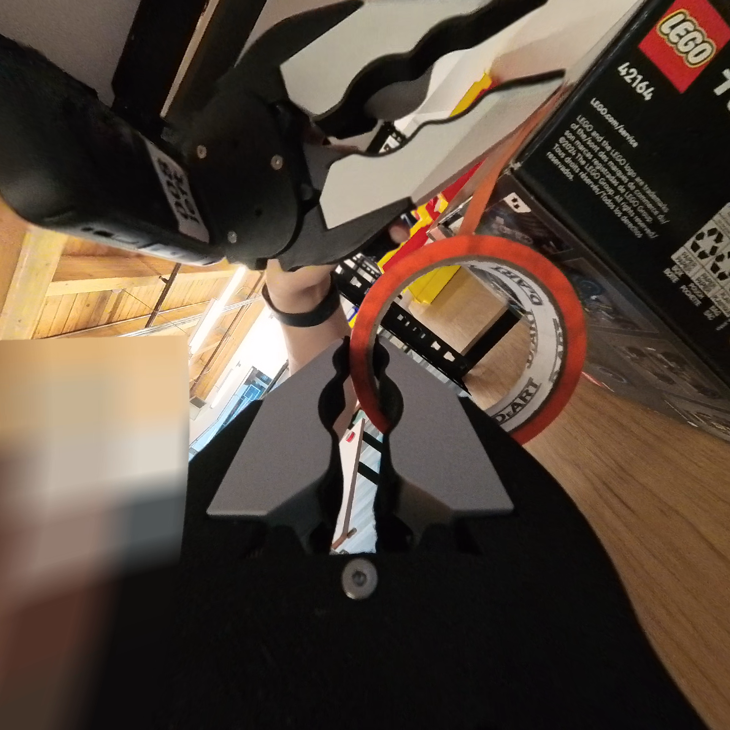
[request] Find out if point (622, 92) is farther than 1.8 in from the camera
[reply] Yes
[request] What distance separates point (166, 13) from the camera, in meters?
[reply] Close to 0.349 m.
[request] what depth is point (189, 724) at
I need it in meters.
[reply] Approximately 0.037 m.
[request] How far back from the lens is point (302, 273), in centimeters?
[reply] 22.1 cm or so.
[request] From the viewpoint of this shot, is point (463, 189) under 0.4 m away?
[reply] Yes
